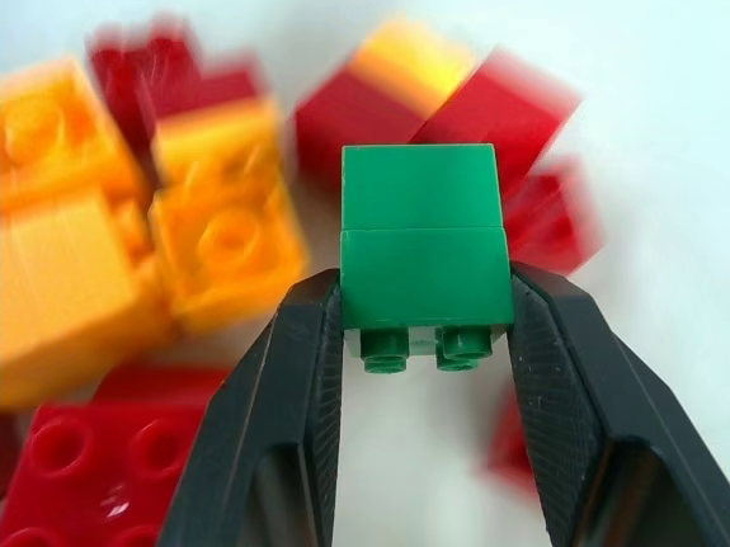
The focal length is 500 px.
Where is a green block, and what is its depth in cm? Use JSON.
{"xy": [422, 249], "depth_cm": 9.3}
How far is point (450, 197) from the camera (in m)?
0.098
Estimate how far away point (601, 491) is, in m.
0.062
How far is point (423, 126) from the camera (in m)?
0.134
